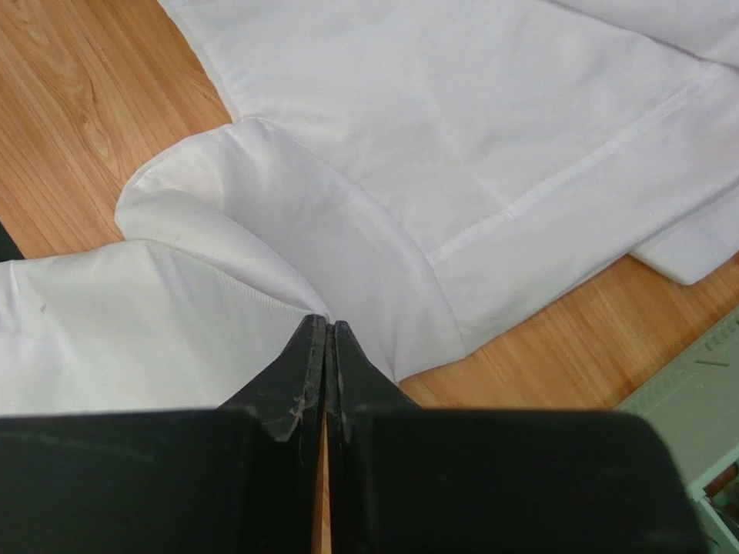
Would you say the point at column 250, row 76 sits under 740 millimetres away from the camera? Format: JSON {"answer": true}
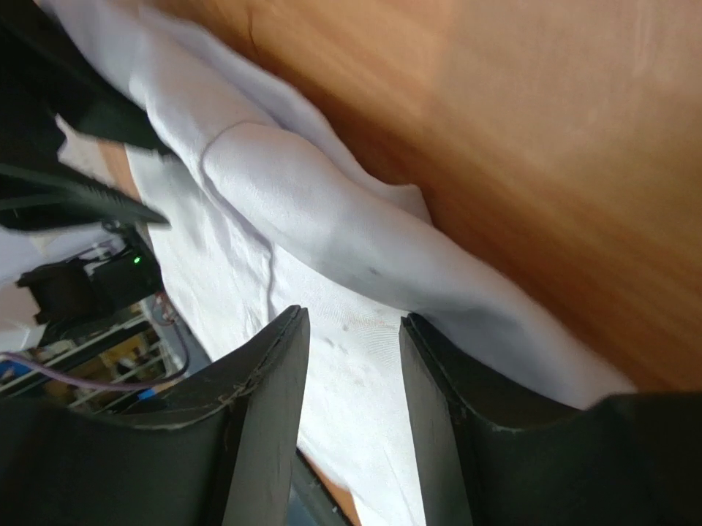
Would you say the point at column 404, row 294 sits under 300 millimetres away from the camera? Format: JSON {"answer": true}
